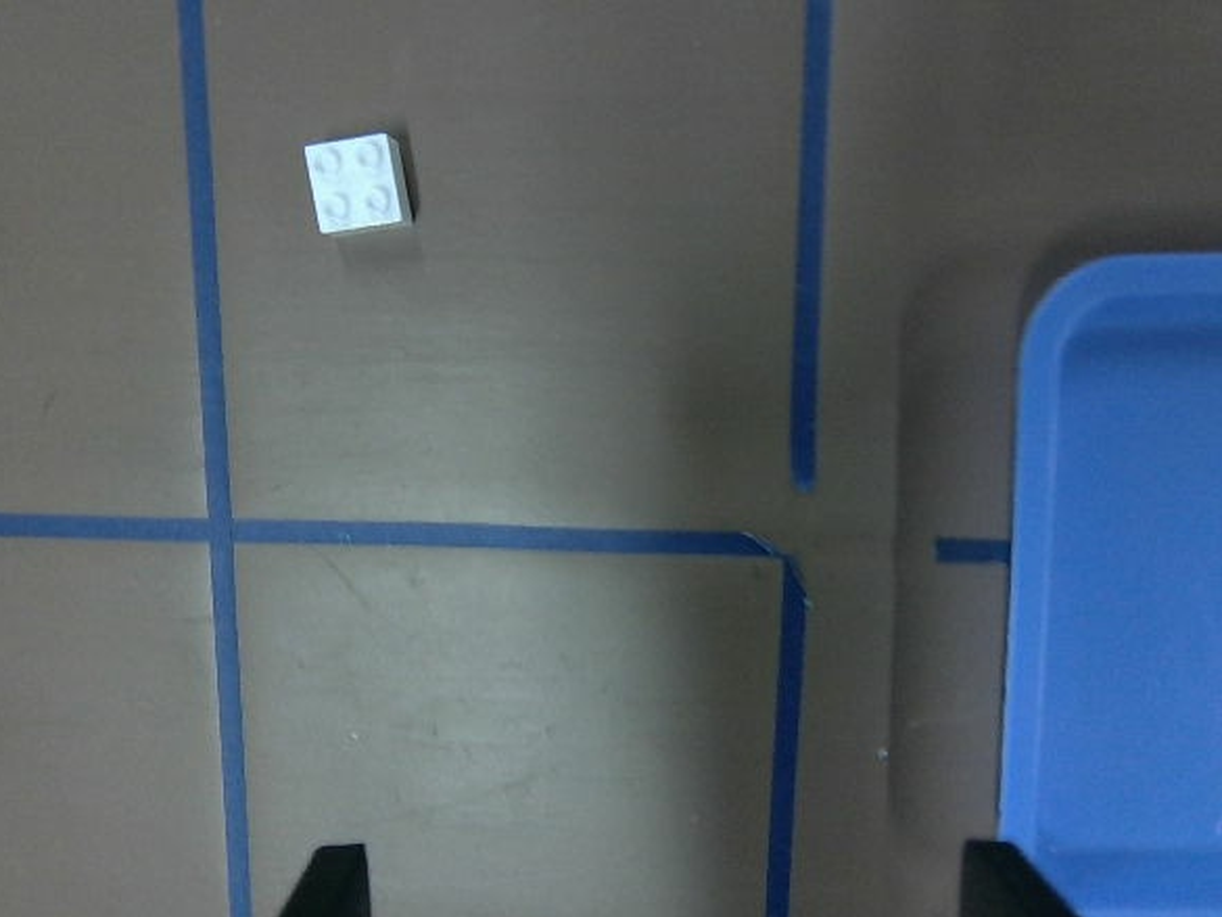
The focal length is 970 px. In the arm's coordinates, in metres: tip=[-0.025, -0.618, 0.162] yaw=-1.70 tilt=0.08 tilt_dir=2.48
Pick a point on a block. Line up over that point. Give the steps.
Block: at (360, 189)
Going straight down, the gripper lands at: (652, 578)
Error right in the image ~ -0.095 m
Error up in the image ~ 0.132 m
Image right, in the arm's axes = (cos(yaw), sin(yaw)) = (cos(-1.70), sin(-1.70)) = (-0.129, -0.992)
Image up, in the arm's axes = (-sin(yaw), cos(yaw)) = (0.992, -0.129)
Move = error right * image right + error up * image up = -0.095 * (-0.129, -0.992) + 0.132 * (0.992, -0.129) = (0.143, 0.077) m
Goal = tip + move = (-0.025, -0.618) + (0.143, 0.077) = (0.118, -0.541) m
Length of the move = sqrt(0.143**2 + 0.077**2) = 0.162 m
Lined up to begin with (within 0.02 m)? 0.162 >= 0.02, so no
